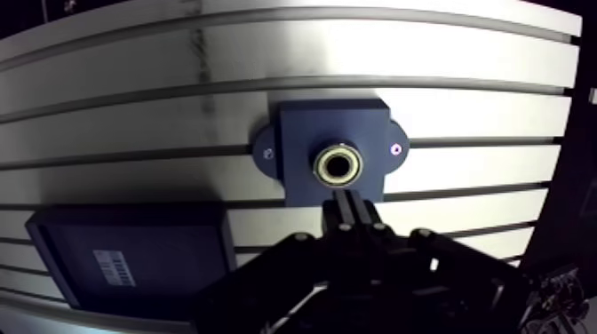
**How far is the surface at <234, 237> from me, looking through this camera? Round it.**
30 cm

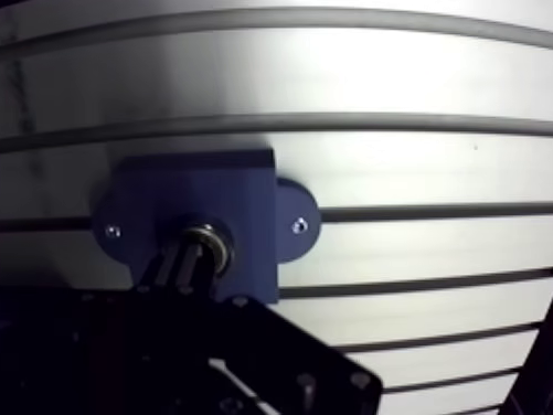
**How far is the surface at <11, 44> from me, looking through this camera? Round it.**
18 cm

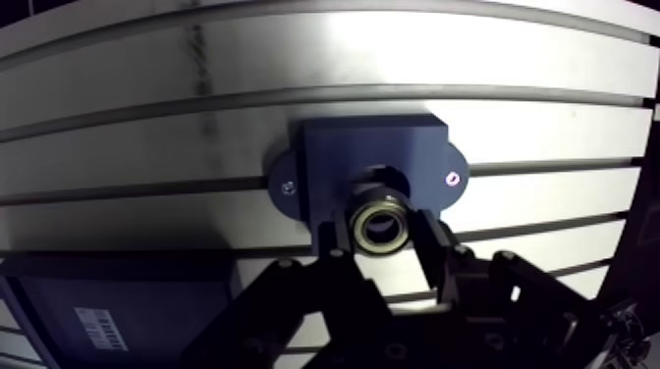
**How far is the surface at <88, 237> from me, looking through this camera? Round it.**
23 cm

